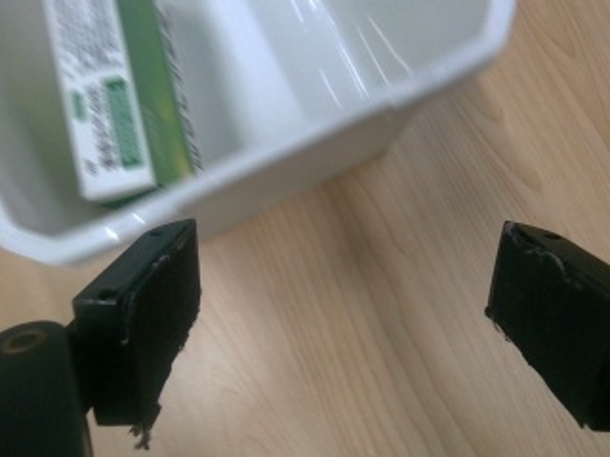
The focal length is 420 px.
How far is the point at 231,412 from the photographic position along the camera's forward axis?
0.239 metres

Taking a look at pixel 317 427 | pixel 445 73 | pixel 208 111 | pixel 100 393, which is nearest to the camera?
pixel 100 393

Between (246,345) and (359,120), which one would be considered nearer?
(359,120)

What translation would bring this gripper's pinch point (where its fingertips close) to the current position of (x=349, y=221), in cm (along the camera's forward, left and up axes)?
(13.9, -1.8, 1.0)

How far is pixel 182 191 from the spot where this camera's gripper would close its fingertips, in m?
0.051

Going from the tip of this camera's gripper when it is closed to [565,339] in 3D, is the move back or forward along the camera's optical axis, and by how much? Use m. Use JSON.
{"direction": "back", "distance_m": 0.036}

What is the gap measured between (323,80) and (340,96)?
1.5 cm

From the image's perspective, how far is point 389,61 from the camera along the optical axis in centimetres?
26.2

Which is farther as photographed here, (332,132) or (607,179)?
(607,179)

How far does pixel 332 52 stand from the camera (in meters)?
0.263

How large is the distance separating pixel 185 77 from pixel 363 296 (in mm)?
175

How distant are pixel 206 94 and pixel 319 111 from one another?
0.234ft

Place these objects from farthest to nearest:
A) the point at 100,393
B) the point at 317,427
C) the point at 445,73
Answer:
the point at 317,427 > the point at 445,73 > the point at 100,393

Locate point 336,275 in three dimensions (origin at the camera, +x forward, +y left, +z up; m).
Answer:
(0.248, -0.019, -0.028)

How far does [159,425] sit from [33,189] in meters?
0.154

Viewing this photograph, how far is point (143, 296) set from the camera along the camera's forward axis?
71 millimetres

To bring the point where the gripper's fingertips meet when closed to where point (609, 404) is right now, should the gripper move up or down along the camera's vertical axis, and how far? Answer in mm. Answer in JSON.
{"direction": "down", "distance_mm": 23}

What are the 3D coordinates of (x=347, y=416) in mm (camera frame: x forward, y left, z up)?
(239, -25, -109)

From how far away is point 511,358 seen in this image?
0.797 feet

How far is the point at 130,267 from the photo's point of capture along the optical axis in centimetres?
7.5

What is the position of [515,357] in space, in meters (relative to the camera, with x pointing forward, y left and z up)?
(0.243, -0.124, -0.076)

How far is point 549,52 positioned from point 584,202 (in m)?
0.099

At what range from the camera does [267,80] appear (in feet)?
0.855

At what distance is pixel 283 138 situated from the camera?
0.128 m

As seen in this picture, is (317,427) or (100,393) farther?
(317,427)

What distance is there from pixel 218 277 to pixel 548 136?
0.726ft

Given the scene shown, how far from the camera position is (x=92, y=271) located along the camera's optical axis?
24.7cm
